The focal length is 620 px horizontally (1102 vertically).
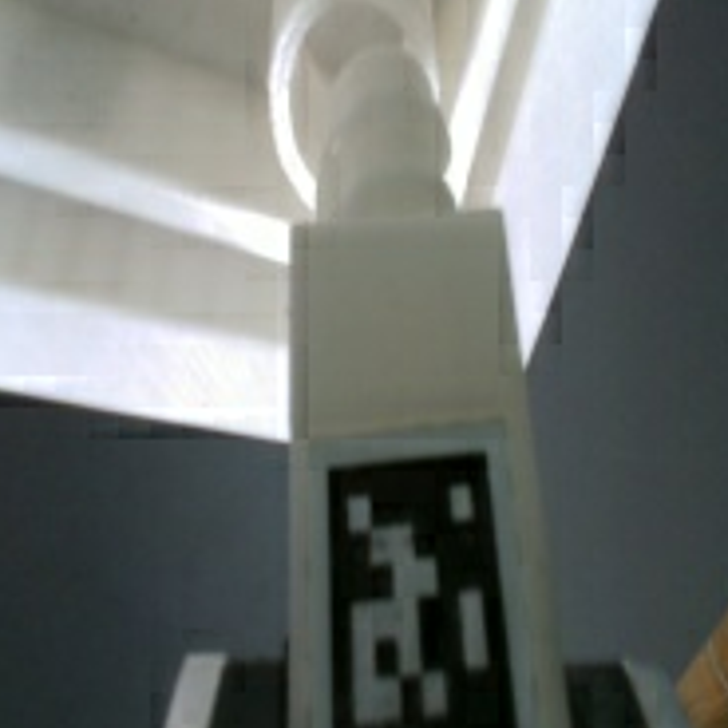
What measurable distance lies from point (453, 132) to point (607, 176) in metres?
0.054

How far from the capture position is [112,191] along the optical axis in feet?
0.415

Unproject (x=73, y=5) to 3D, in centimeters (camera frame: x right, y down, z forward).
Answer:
(-6.3, -4.4, 13.8)

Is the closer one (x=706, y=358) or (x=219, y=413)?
(x=219, y=413)

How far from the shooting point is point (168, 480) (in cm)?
20.7

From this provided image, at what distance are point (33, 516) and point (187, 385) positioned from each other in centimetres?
9.8

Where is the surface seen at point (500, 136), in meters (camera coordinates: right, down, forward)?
(0.028, -0.026, 0.128)

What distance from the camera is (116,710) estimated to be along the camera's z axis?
0.267m

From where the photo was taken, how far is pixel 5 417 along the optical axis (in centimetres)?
19.1

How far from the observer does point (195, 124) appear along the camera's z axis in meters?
0.134

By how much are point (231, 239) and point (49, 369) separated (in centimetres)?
4.4

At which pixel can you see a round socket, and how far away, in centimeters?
(310, 100), 12.2 centimeters

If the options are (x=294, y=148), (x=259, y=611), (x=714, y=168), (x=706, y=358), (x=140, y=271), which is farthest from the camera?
(x=259, y=611)

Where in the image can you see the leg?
(405,330)

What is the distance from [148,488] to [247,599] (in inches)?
1.91

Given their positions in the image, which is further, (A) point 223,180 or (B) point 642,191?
(B) point 642,191

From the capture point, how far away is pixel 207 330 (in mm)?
140

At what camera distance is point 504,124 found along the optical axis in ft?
0.414

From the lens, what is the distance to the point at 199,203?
5.11 inches
